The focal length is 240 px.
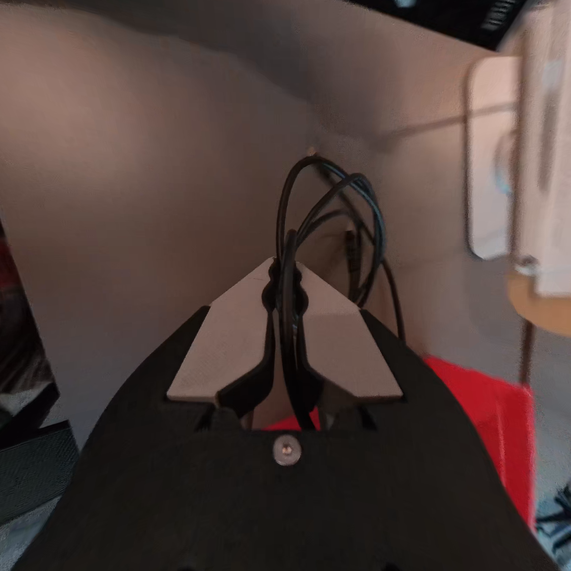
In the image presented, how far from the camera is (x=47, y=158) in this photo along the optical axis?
181mm

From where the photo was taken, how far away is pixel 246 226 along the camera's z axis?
0.754 feet

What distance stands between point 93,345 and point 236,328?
200 mm

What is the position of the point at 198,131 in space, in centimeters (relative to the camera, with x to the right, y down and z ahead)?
(-7.5, -13.2, 20.5)

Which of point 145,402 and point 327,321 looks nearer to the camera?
point 145,402

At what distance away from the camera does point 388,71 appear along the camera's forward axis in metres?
0.241

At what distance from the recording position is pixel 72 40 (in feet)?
0.571

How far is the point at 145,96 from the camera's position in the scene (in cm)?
19.1

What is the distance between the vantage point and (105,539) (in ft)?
0.127

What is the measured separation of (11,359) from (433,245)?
1.815 feet

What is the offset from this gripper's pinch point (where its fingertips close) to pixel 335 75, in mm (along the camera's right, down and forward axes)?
(48, -186, 75)

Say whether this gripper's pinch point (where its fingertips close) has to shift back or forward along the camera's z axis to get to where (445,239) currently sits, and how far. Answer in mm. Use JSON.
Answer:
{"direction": "forward", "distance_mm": 143}

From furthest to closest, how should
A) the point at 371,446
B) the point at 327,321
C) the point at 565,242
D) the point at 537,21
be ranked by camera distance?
the point at 565,242 > the point at 537,21 > the point at 327,321 > the point at 371,446

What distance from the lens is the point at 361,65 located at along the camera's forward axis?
23.3 centimetres

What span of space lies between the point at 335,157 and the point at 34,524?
3.861ft

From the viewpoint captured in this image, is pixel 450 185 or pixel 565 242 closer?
pixel 565 242

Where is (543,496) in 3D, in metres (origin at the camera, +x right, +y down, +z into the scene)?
(0.495, 0.404, 0.459)

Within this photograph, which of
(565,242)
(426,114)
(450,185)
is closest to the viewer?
(565,242)

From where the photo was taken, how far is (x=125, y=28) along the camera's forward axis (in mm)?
181

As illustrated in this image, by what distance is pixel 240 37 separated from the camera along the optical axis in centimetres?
20.2

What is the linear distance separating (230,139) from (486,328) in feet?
1.341

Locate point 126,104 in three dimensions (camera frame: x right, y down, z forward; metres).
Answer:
(-0.125, -0.142, 0.189)

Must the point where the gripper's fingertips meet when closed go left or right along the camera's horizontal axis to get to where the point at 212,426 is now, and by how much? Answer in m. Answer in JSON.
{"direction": "left", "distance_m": 0.017}

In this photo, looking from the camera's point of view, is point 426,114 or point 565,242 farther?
point 426,114

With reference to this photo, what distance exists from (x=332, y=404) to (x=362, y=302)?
0.694ft

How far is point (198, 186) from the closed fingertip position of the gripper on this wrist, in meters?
0.122

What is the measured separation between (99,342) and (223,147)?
0.204 metres
